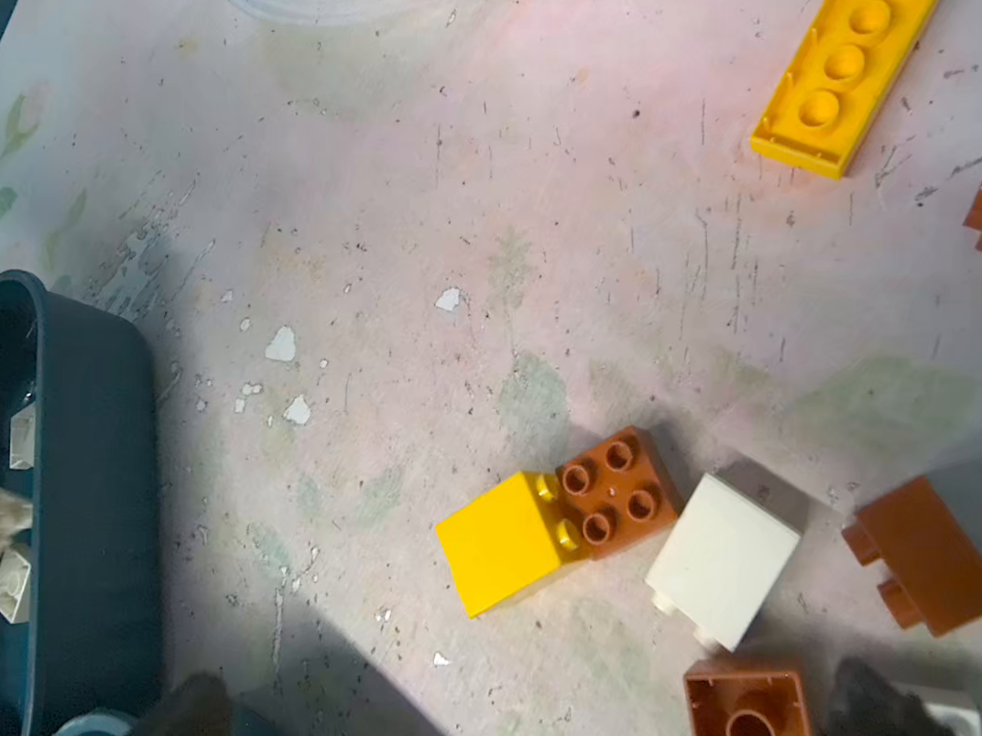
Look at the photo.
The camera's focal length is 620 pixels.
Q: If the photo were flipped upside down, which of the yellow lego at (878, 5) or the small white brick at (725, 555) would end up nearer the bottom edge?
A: the yellow lego
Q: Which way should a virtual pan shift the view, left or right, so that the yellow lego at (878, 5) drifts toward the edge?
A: left
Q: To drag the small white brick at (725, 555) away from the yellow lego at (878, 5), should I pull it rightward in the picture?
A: no
